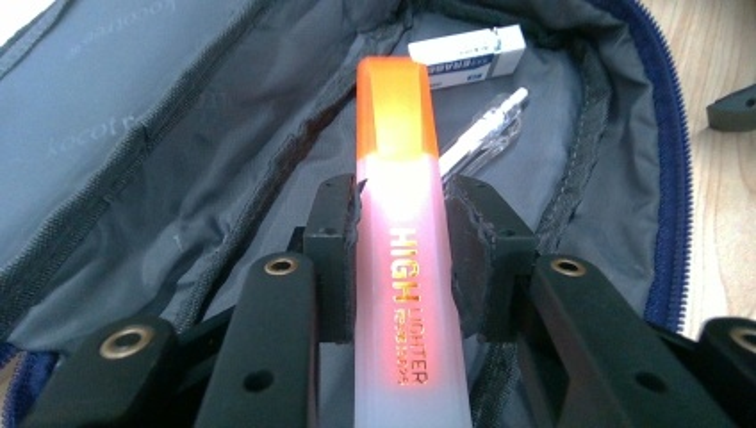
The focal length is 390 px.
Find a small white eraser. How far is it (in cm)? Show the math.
Location: (476, 56)
Opposite edges: (464, 34), (473, 80)
Size in pixels = √((473 − 464)² + (80 − 34)²) = 47 px
True size ≈ 1.7 cm
Depth = focal length × true size ÷ size in pixels = 390 × 1.7 ÷ 47 = 14.1 cm
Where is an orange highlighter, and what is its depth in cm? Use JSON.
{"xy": [410, 384], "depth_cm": 8.3}
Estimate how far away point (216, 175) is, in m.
0.13
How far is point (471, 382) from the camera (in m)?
0.11
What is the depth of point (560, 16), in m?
0.14
